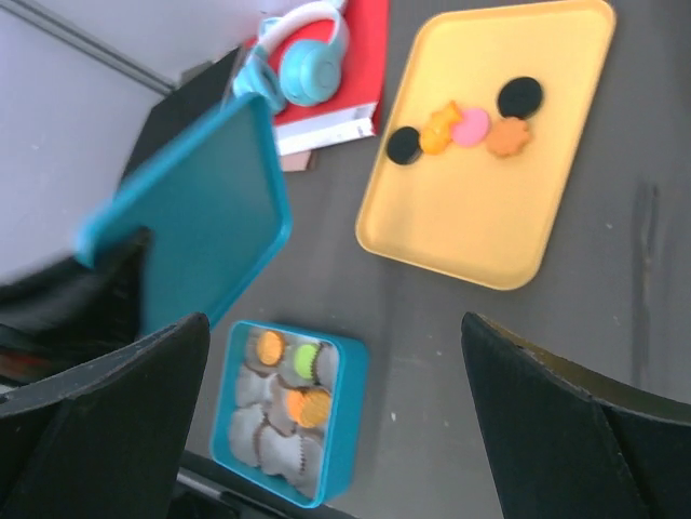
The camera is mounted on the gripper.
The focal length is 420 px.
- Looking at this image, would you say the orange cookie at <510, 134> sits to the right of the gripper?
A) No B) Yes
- B) Yes
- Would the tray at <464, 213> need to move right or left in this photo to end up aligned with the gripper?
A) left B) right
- A) left
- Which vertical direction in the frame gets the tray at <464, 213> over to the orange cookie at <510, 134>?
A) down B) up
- B) up
